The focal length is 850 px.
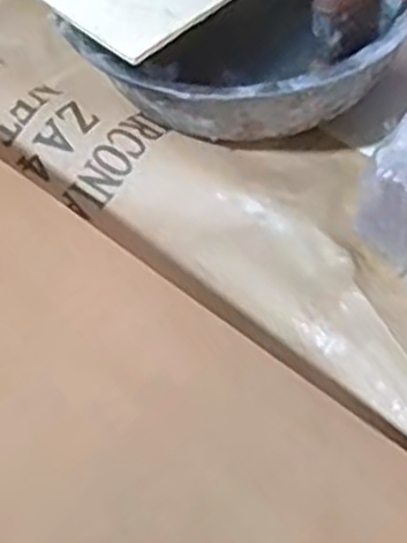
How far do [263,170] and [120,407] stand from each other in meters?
0.172

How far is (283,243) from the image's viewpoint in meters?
0.448

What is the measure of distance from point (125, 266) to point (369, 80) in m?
0.179

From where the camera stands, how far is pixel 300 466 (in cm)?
35.1

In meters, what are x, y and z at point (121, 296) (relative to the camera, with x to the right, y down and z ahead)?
(-0.035, 0.010, 0.381)

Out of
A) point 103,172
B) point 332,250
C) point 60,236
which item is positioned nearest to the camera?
point 60,236

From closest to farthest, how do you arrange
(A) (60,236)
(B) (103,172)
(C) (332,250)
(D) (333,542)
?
(D) (333,542) < (A) (60,236) < (C) (332,250) < (B) (103,172)

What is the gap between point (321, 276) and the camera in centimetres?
43.4

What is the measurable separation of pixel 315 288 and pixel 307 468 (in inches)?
4.26

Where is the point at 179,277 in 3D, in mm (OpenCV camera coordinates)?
(-12, 3, 456)

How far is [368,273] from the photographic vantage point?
43.5cm

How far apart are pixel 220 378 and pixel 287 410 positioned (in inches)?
1.22

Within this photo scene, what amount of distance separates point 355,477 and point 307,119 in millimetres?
199

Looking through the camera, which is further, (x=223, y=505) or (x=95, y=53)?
(x=95, y=53)

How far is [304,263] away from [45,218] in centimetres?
13.2

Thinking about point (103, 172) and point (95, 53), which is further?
point (103, 172)

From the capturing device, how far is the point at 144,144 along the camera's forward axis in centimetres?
49.3

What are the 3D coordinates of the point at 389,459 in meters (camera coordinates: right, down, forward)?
(0.075, 0.076, 0.350)

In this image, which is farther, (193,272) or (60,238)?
(193,272)

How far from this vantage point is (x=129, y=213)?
0.481 meters

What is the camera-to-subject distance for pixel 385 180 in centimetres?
39.9

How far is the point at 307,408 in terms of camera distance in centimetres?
35.9

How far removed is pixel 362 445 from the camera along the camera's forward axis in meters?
0.353
